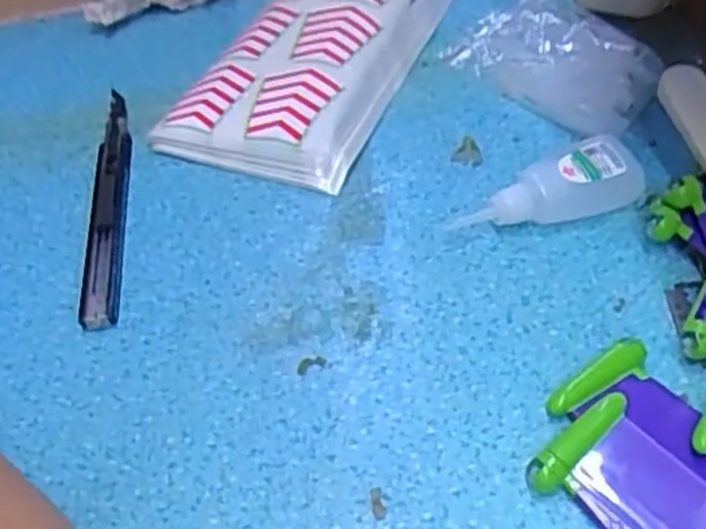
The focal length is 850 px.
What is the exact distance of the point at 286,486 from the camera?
30.1cm

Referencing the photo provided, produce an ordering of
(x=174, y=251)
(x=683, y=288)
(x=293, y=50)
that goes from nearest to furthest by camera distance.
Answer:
1. (x=683, y=288)
2. (x=174, y=251)
3. (x=293, y=50)

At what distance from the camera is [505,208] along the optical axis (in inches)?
14.41

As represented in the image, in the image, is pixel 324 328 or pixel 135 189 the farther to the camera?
pixel 135 189

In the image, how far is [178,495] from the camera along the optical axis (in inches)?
11.95

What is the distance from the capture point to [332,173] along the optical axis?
395 mm

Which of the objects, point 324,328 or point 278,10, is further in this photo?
point 278,10

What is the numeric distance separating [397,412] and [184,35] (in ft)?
0.938

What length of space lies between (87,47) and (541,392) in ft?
1.092

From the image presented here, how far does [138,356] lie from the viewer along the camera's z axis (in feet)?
1.128

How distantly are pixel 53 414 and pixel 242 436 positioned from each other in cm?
7.6

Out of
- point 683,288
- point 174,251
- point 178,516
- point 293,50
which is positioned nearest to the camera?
point 178,516

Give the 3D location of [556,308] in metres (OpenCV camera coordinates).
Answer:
(0.083, 0.018, 0.342)

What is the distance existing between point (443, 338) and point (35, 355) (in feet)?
0.548

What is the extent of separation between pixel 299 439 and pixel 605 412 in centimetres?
11.1

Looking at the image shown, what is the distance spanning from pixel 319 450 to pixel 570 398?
0.306 ft

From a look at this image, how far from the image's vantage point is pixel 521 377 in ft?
1.055

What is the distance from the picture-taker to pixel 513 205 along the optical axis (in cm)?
36.6

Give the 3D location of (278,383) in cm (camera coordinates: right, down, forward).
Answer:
(-2.9, 4.7, 33.1)

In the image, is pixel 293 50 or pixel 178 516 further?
pixel 293 50

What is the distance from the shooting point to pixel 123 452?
1.036 feet

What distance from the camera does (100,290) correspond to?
14.39 inches

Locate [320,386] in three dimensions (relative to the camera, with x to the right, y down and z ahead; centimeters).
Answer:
(-1.3, 4.7, 32.8)
